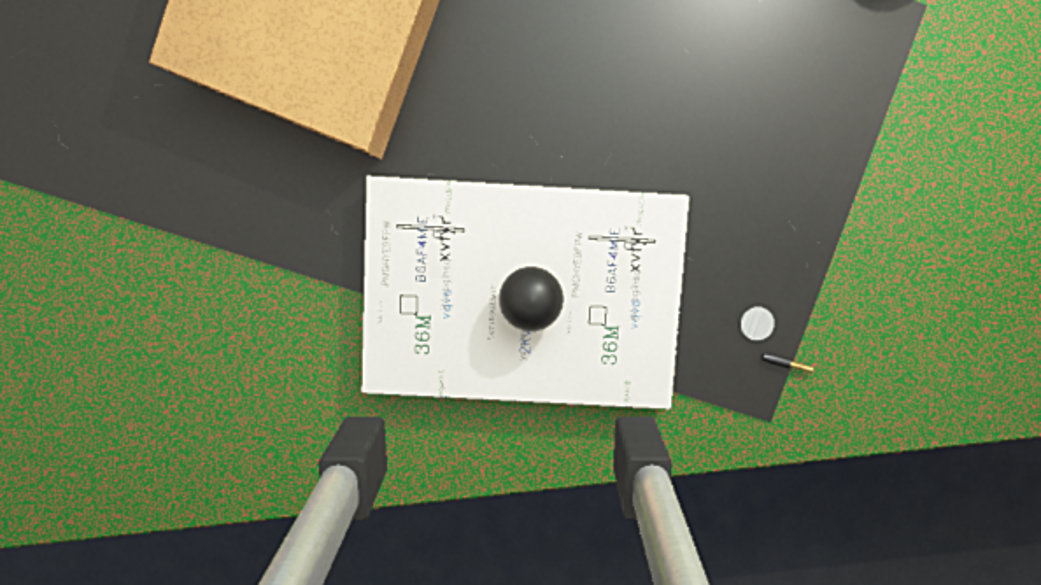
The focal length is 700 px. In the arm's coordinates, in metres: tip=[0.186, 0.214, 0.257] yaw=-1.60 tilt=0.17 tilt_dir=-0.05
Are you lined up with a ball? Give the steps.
Ball: pixel (531, 298)
Where the gripper would land: (518, 312)
Offset right in the image ~ 0.008 m
Offset up in the image ~ 0.009 m
Image right, in the arm's axes = (cos(yaw), sin(yaw)) = (cos(-1.60), sin(-1.60)) = (-0.029, -1.000)
Image up, in the arm's axes = (-sin(yaw), cos(yaw)) = (1.000, -0.029)
Move = offset right * image right + offset up * image up = 0.008 * (-0.029, -1.000) + 0.009 * (1.000, -0.029) = (0.009, -0.008) m
Goal = tip + move = (0.186, 0.214) + (0.009, -0.008) = (0.195, 0.206) m
Distance to move = sqrt(0.009**2 + (-0.008)**2) = 0.012 m
Lined up (within 0.02 m)? 0.012 < 0.02, so yes
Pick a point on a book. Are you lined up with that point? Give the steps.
Book: pixel (461, 272)
Where the gripper would land: (518, 312)
Offset right in the image ~ -0.040 m
Offset up in the image ~ 0.023 m
Image right, in the arm's axes = (cos(yaw), sin(yaw)) = (cos(-1.60), sin(-1.60)) = (-0.029, -1.000)
Image up, in the arm's axes = (-sin(yaw), cos(yaw)) = (1.000, -0.029)
Move = offset right * image right + offset up * image up = -0.040 * (-0.029, -1.000) + 0.023 * (1.000, -0.029) = (0.024, 0.039) m
Goal = tip + move = (0.186, 0.214) + (0.024, 0.039) = (0.210, 0.253) m
Distance to move = sqrt(0.024**2 + 0.039**2) = 0.046 m
Lined up (within 0.02 m)? 0.046 >= 0.02, so no
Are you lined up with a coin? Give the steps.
Coin: pixel (757, 323)
Where the gripper would land: (518, 312)
Offset right in the image ~ 0.171 m
Offset up in the image ~ -0.014 m
Image right, in the arm's axes = (cos(yaw), sin(yaw)) = (cos(-1.60), sin(-1.60)) = (-0.029, -1.000)
Image up, in the arm's axes = (-sin(yaw), cos(yaw)) = (1.000, -0.029)
Move = offset right * image right + offset up * image up = 0.171 * (-0.029, -1.000) + (-0.014) * (1.000, -0.029) = (-0.019, -0.171) m
Goal = tip + move = (0.186, 0.214) + (-0.019, -0.171) = (0.167, 0.043) m
Distance to move = sqrt((-0.019)**2 + (-0.171)**2) = 0.172 m
Lined up (within 0.02 m)? 0.172 >= 0.02, so no
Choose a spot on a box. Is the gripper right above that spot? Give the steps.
Box: pixel (309, 13)
Where the gripper would land: (518, 312)
Offset right in the image ~ -0.129 m
Offset up in the image ~ 0.182 m
Image right, in the arm's axes = (cos(yaw), sin(yaw)) = (cos(-1.60), sin(-1.60)) = (-0.029, -1.000)
Image up, in the arm's axes = (-sin(yaw), cos(yaw)) = (1.000, -0.029)
Move = offset right * image right + offset up * image up = -0.129 * (-0.029, -1.000) + 0.182 * (1.000, -0.029) = (0.186, 0.124) m
Goal = tip + move = (0.186, 0.214) + (0.186, 0.124) = (0.372, 0.338) m
Distance to move = sqrt(0.186**2 + 0.124**2) = 0.224 m
Lined up (within 0.02 m)? 0.224 >= 0.02, so no
